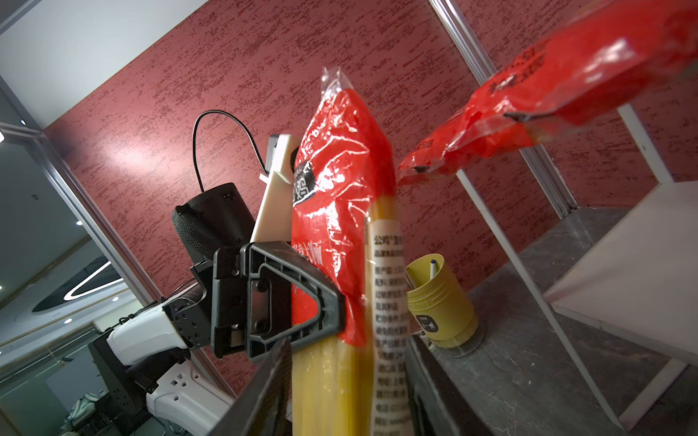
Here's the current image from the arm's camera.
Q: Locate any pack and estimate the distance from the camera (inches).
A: x=340, y=226, 4.5 inches
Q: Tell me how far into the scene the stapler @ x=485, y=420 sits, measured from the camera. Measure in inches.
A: stapler not visible
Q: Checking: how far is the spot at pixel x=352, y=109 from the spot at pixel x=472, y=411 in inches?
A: about 4.4 inches
